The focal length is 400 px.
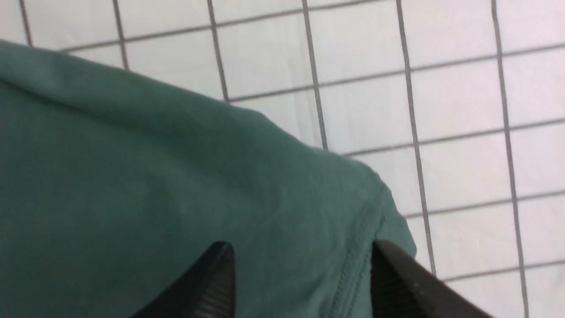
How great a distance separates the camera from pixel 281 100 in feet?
0.671

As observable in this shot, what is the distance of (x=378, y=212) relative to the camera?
19.8 centimetres

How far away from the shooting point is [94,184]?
19.1 centimetres

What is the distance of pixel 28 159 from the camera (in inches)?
7.45

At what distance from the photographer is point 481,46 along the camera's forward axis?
7.96 inches

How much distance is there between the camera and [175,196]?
190 millimetres

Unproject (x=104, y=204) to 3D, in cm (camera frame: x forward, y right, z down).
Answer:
(19.0, -8.8, 1.8)

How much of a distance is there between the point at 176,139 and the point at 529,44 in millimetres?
182

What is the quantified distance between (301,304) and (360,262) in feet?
0.115

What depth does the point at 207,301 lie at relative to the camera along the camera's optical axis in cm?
8.5

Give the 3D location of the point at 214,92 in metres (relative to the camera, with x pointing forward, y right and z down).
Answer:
(0.204, -0.039, -0.037)

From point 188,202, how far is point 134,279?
44 millimetres

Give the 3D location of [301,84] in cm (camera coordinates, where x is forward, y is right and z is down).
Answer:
(20.4, 0.5, -4.2)

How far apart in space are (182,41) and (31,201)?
0.105 meters

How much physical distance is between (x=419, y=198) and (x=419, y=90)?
56 millimetres

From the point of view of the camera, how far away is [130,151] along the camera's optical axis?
19.2cm

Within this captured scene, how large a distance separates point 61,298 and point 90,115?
0.088 metres

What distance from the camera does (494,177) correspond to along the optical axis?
0.209 meters
